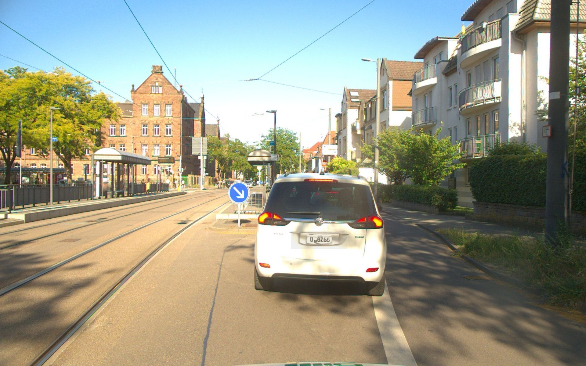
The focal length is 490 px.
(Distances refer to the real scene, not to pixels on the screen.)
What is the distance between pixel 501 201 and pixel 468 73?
14979mm

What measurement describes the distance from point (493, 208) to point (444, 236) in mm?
4800

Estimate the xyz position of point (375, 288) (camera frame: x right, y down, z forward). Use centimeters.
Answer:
(104, 139, 663)

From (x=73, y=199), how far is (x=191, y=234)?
53.9 ft

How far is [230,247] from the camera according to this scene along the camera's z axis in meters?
11.3

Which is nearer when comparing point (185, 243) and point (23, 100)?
point (185, 243)

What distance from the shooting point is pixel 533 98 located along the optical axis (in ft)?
78.3

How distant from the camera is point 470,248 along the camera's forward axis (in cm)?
1086

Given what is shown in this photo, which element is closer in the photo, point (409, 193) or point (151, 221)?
point (151, 221)

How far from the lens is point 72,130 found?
50546 millimetres

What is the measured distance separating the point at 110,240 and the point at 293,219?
26.2 feet

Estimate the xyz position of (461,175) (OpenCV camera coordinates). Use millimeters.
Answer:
(10299, -251, 31106)

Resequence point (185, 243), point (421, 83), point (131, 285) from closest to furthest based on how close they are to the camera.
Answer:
point (131, 285) → point (185, 243) → point (421, 83)

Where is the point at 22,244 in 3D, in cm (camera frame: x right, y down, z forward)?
(-658, 146, 1176)

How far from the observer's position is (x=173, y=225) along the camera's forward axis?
16690 millimetres

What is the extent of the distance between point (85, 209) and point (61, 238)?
33.9ft

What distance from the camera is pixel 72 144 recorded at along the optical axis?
2070 inches

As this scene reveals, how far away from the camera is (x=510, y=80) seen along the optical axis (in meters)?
25.0

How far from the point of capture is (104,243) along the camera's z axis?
12119 mm

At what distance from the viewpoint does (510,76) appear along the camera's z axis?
24947 mm

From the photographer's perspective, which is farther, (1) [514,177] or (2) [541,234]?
(1) [514,177]

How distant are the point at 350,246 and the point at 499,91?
22.6m

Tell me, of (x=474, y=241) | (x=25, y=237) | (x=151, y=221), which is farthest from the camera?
(x=151, y=221)
